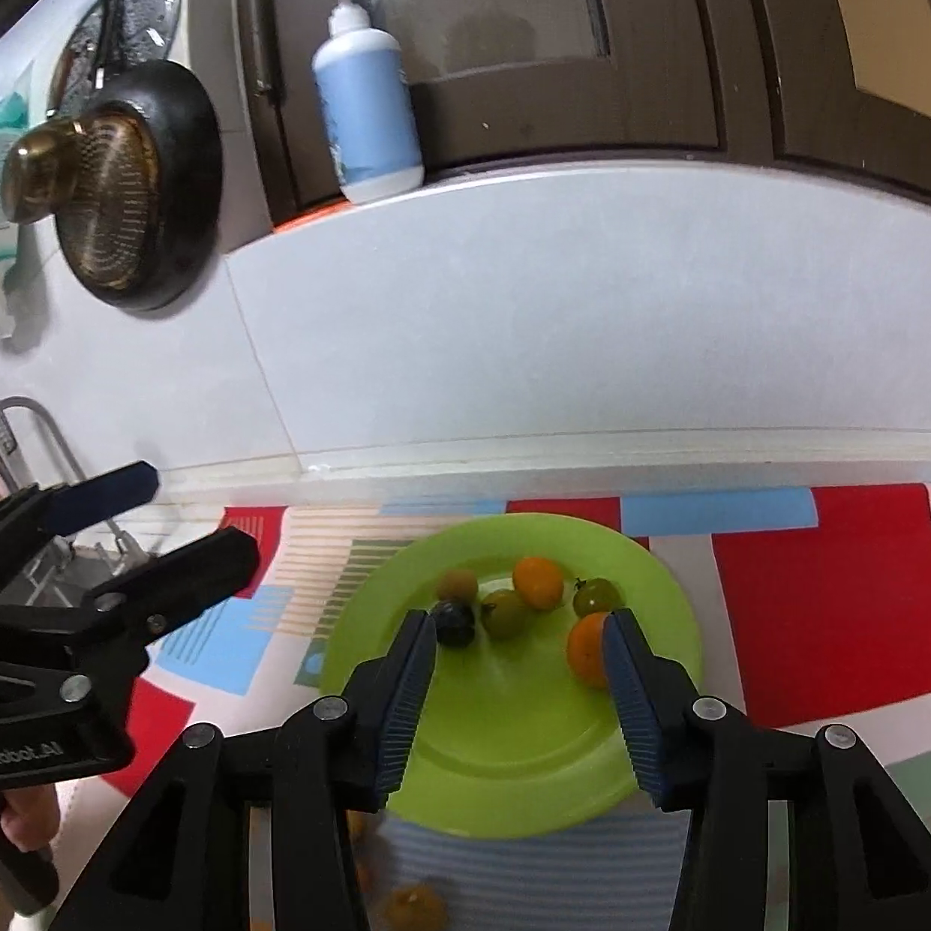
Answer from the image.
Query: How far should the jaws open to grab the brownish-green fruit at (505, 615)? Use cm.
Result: My estimate is 2.7 centimetres.
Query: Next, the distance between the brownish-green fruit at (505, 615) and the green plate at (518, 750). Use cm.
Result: ~7.8 centimetres
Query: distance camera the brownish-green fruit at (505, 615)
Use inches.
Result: Maybe 10.2 inches.
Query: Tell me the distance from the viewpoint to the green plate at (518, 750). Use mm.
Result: Depth: 212 millimetres.
